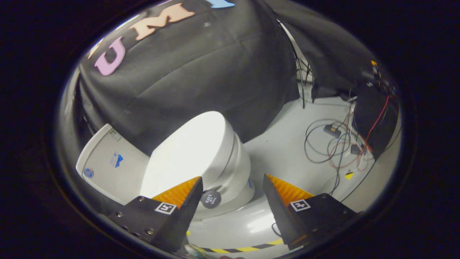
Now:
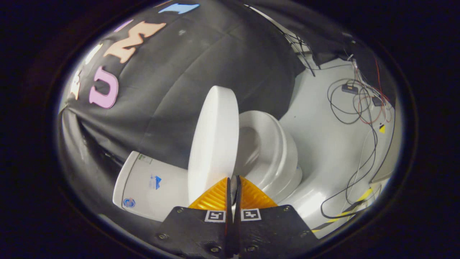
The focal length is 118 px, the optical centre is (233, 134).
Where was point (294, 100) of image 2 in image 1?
[273, 124]
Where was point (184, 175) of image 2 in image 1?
[144, 161]
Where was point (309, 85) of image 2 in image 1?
[294, 116]
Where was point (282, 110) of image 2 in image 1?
[257, 132]
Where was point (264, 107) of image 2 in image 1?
[239, 123]
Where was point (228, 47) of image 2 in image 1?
[233, 56]
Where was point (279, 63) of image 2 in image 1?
[274, 86]
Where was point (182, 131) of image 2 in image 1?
[157, 120]
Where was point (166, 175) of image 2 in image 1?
[128, 156]
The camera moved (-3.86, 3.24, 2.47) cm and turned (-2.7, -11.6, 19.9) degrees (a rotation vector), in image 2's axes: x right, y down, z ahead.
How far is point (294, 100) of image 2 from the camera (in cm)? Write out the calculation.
In image 1: (273, 124)
Lens distortion: too large to triangulate
Depth ≈ 73.1 cm
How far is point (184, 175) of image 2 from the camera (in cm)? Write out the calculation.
In image 1: (144, 161)
Lens distortion: too large to triangulate
Depth ≈ 46.0 cm
